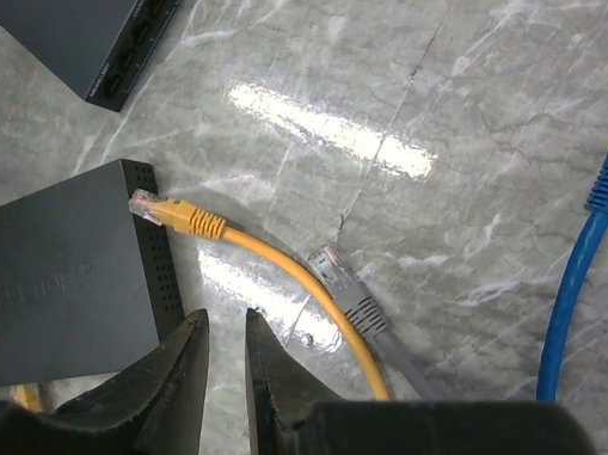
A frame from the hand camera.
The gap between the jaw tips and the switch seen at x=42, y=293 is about 5.5 inches.
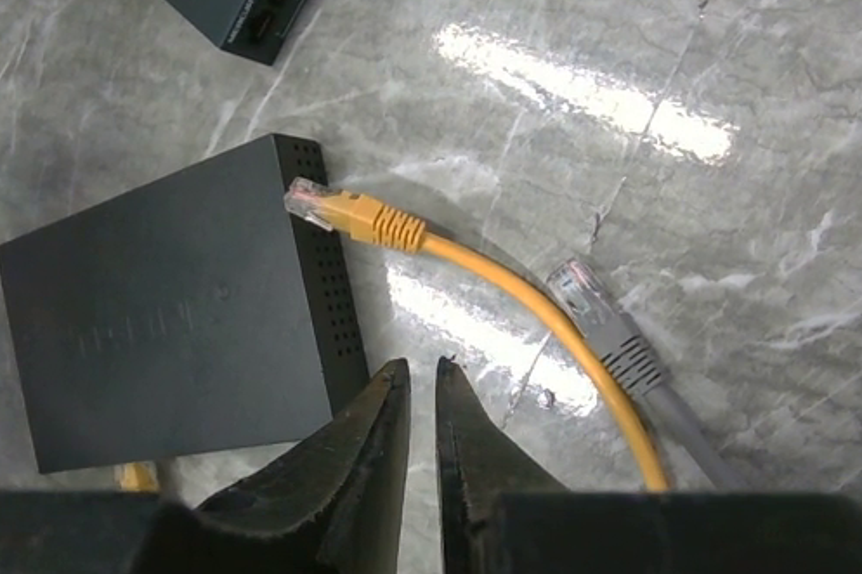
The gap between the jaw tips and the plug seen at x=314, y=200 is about 3.2 inches.
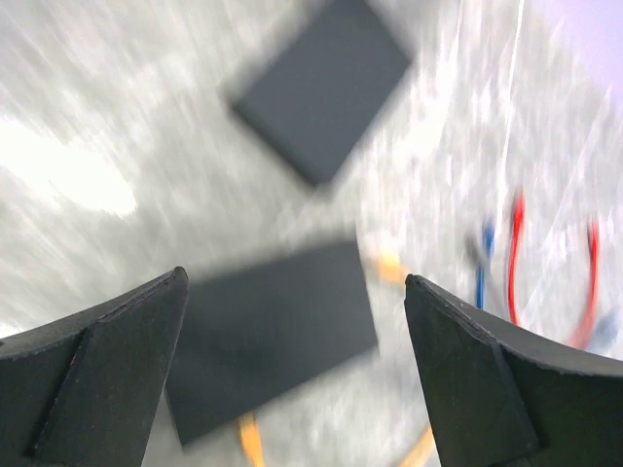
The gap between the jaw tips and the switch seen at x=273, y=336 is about 4.7 inches.
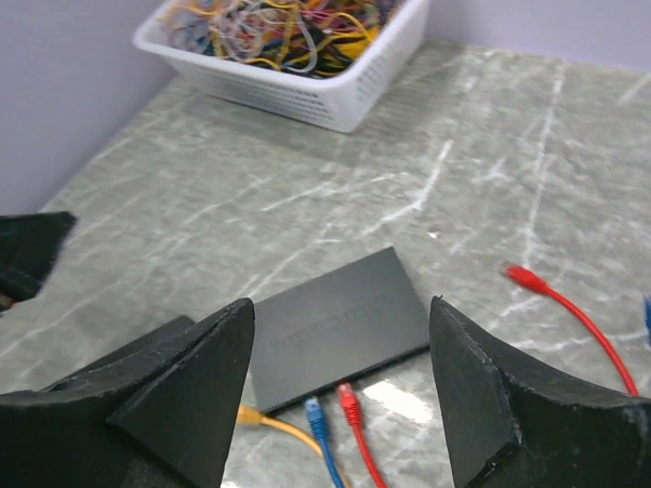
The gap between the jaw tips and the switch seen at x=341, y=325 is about 8.6 inches.
